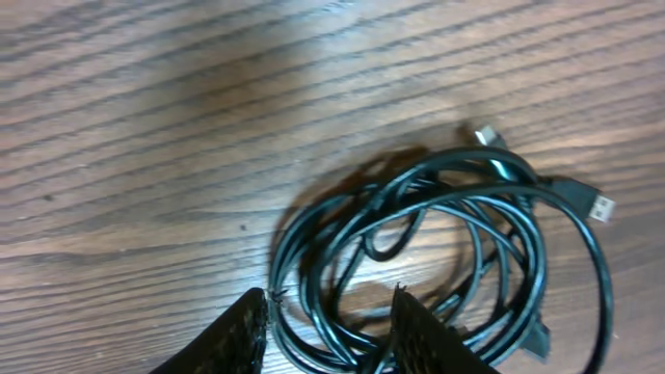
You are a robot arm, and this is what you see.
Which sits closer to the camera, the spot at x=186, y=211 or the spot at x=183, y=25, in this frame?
The spot at x=183, y=25
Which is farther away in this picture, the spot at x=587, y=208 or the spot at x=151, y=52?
The spot at x=587, y=208
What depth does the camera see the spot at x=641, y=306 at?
21.2 centimeters
